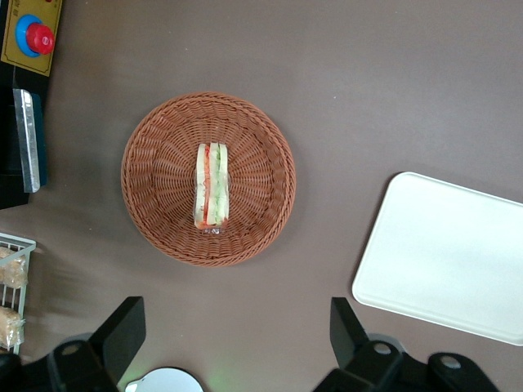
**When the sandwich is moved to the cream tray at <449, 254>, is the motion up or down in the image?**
down

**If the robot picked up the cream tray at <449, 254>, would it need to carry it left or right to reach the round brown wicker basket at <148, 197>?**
left

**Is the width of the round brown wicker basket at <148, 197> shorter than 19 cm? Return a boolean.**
False

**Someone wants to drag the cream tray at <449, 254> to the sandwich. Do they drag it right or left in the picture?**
left

